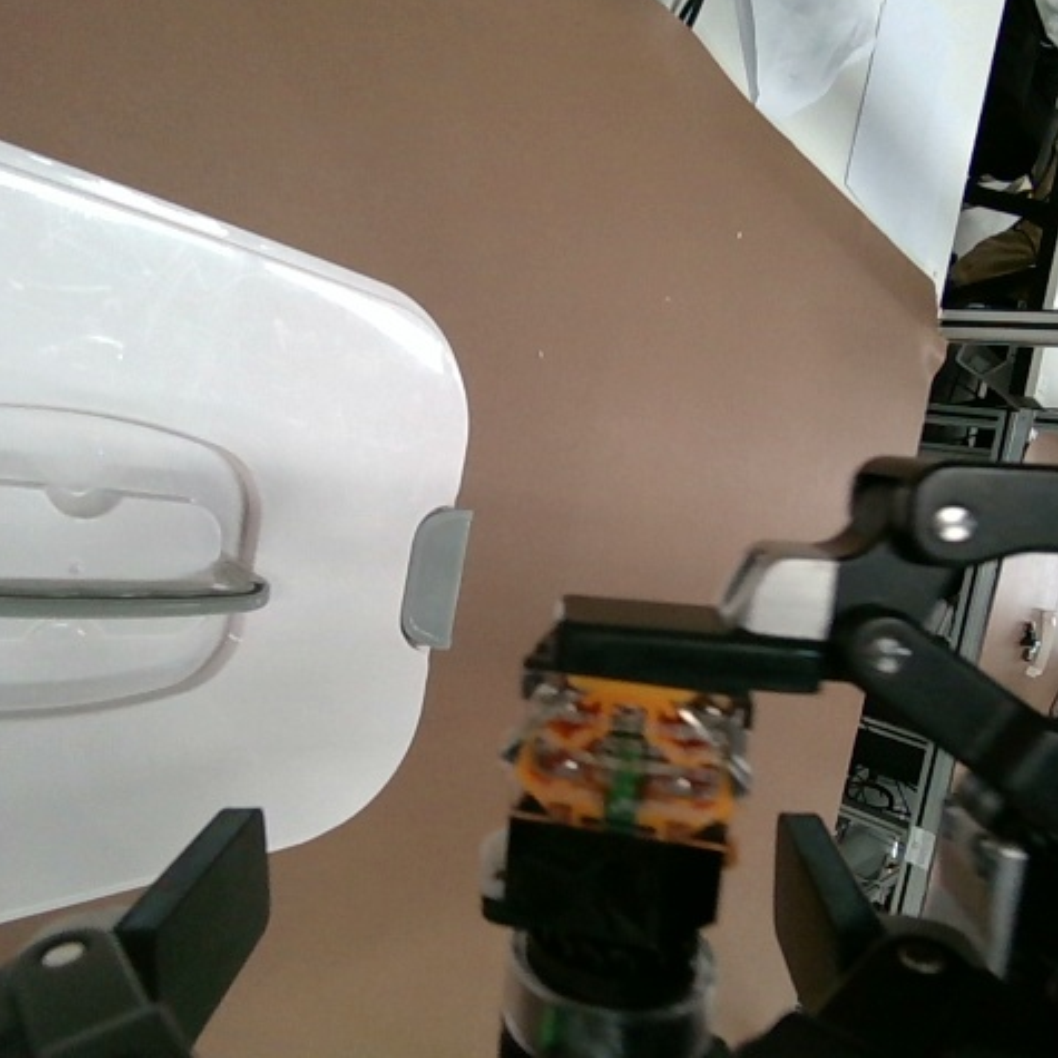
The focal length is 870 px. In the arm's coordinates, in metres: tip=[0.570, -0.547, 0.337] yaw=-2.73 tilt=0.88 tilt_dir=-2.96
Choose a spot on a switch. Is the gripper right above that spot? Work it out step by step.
Switch: at (613, 814)
Spot straight below the gripper: (98, 630)
Error right in the picture ≈ 0.016 m
Error up in the picture ≈ 0.005 m, after correcting for the viewing angle (in raw pixels, the point is below the landing spot)
Picture right, in the arm's axes = (cos(yaw), sin(yaw)) = (cos(-2.73), sin(-2.73)) = (-0.916, -0.400)
Picture up, in the arm's axes = (-sin(yaw), cos(yaw)) = (0.400, -0.916)
Move = error right × picture right + error up × picture up = 0.016 × (-0.916, -0.400) + 0.005 × (0.400, -0.916) = (-0.013, -0.011) m
Goal = tip + move = (0.570, -0.547) + (-0.013, -0.011) = (0.557, -0.558) m
Distance to move = √((-0.013)² + (-0.011)²) = 0.017 m
Lined up (within 0.02 m)? 0.017 < 0.02, so yes
